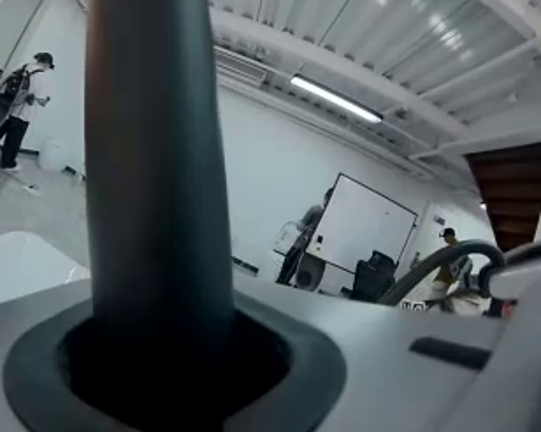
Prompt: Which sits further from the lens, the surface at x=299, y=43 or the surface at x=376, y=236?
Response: The surface at x=376, y=236

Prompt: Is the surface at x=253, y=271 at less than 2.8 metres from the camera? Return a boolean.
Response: False

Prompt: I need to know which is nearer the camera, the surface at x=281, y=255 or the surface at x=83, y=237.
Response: The surface at x=83, y=237

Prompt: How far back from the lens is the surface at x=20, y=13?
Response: 1.61 metres

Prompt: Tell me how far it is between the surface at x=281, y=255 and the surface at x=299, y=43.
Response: 2.74 metres

